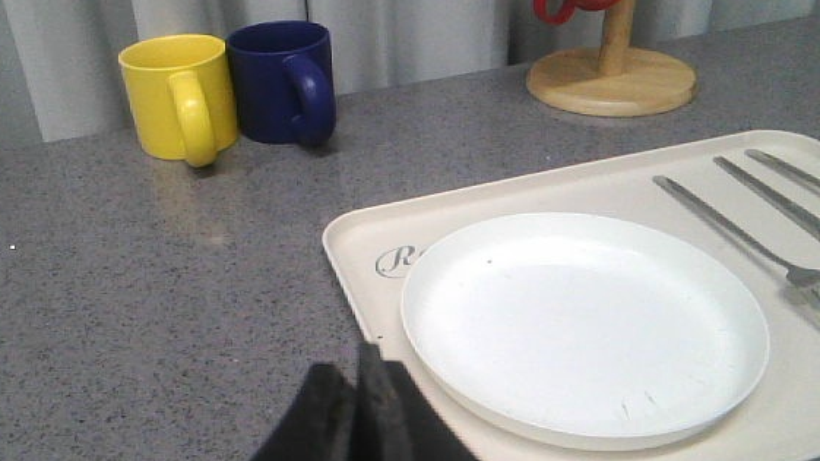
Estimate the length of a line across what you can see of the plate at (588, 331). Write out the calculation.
Physical size ≈ 18.3 cm
Opposite edges: (403, 314), (768, 349)
Apparent size = √((768 - 403)² + (349 - 314)²) = 367 px
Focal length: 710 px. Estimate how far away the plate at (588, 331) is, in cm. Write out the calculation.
Depth = focal length · physical size / apparent size = 710 · 18.3 / 367 = 35.4 cm
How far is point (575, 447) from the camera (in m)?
0.327
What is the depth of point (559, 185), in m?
0.524
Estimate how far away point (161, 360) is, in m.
0.398
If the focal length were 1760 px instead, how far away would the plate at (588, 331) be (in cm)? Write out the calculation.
Depth = focal length · physical size / apparent size = 1760 · 18.3 / 367 = 87.8 cm
